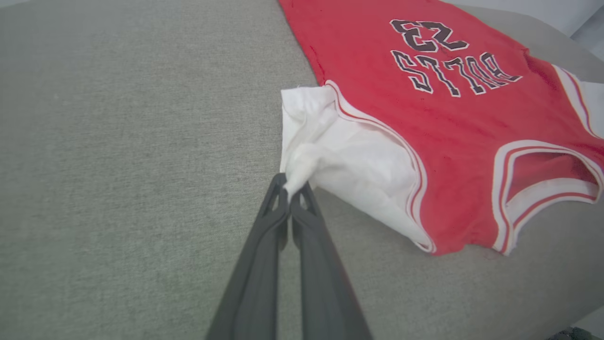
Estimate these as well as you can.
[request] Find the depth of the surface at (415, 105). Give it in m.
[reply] Its depth is about 0.222 m.
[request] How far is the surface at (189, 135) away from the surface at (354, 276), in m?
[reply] That's roughly 0.155 m.
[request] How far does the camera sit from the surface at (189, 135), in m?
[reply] Estimated at 0.177 m.
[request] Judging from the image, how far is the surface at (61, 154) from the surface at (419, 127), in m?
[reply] I get 0.285 m.
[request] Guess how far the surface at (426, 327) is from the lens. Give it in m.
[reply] Roughly 0.138 m from the viewpoint.
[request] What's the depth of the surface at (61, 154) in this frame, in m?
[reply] 0.158 m, roughly.
